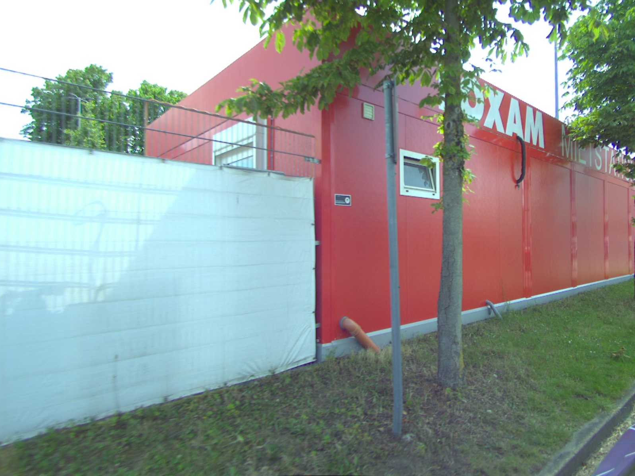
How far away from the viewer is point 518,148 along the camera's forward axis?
6.86m

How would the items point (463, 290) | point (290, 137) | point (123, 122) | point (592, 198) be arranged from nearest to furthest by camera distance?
point (123, 122), point (290, 137), point (463, 290), point (592, 198)

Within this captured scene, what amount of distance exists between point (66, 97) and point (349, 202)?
2.67 meters

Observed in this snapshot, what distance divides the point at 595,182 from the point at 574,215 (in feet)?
5.30

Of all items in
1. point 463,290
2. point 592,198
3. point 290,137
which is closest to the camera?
point 290,137

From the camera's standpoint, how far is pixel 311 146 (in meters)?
4.11

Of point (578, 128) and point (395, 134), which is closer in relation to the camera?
point (395, 134)

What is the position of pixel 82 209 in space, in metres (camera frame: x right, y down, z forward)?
(-1.56, -0.18, 2.65)

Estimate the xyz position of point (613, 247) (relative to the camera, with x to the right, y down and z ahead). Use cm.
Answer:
(785, 24, 1027)

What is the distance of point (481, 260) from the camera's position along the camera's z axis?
19.6ft

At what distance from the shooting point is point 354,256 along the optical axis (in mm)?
4257

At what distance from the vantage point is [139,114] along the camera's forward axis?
2850mm

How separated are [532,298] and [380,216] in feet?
13.6

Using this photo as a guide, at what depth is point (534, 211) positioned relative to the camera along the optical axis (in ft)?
23.6

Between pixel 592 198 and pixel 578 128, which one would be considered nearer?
pixel 578 128

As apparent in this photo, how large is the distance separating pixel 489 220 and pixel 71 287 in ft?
18.4

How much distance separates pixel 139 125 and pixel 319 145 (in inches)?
69.7

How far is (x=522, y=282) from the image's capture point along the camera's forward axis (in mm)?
6836

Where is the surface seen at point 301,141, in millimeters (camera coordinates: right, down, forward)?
(-170, -1007, 4247)

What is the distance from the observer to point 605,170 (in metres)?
9.87

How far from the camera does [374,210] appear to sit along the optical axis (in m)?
4.50

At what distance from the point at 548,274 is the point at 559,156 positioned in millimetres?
2424

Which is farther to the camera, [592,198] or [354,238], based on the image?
[592,198]
